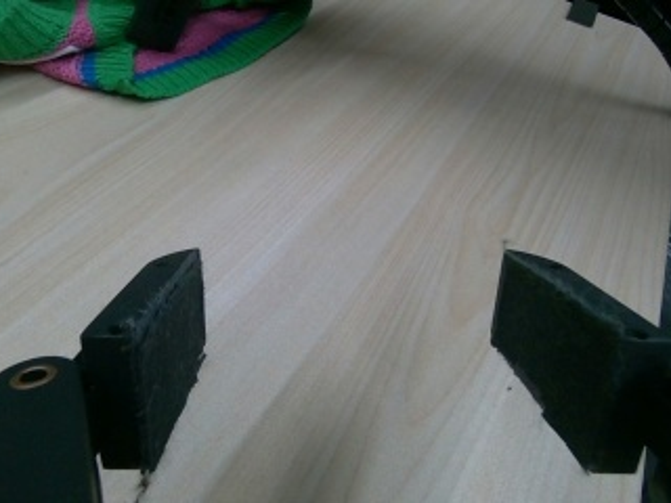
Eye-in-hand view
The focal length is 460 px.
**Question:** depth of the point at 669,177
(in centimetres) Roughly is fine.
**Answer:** about 25 cm

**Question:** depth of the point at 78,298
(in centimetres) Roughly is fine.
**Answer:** about 15 cm

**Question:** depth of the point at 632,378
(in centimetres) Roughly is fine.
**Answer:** about 7 cm

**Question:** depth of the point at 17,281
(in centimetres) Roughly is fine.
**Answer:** about 15 cm

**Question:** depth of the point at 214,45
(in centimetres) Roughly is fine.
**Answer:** about 25 cm

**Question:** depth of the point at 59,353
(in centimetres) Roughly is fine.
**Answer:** about 13 cm

